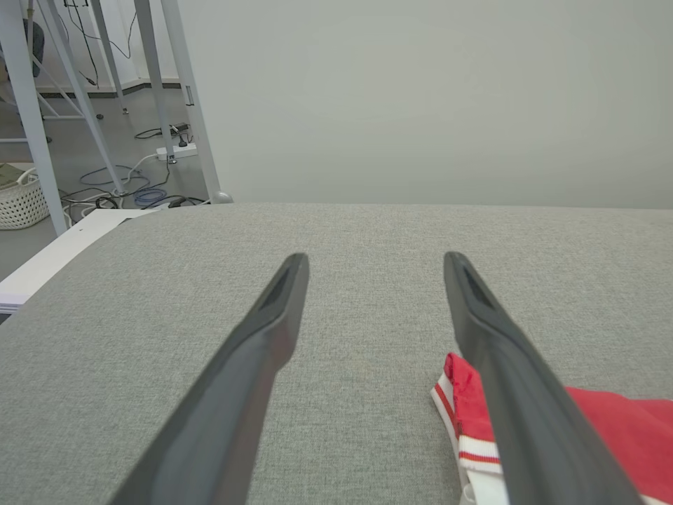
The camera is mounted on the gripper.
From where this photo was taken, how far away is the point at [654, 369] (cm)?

About 22.2cm.

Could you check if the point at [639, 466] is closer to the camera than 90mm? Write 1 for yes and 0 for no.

0

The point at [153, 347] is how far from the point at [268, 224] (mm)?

About 187mm.

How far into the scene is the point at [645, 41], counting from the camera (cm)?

About 46.6cm.

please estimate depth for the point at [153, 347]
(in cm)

About 26.9cm.

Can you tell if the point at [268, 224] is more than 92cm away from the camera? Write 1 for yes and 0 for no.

0

